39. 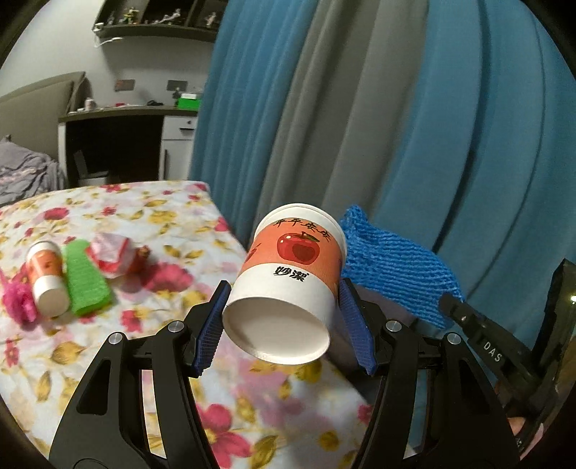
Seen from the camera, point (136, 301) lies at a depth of 22.4 cm.
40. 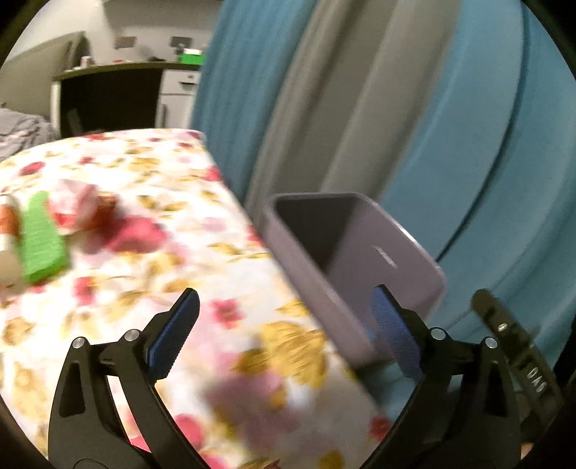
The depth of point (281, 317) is 19.6 cm.
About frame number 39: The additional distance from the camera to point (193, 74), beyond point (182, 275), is 107.9 cm.
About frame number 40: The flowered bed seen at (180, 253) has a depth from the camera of 21.1 cm.
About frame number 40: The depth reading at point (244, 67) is 54.5 cm.
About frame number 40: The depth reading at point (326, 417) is 12.9 cm.
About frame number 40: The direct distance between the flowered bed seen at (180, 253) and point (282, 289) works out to 11.3 cm.
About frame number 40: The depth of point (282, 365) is 15.9 cm.
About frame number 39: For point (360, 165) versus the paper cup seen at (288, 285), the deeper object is point (360, 165).
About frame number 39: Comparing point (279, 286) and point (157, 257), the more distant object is point (157, 257).
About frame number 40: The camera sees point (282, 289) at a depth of 22.2 cm.
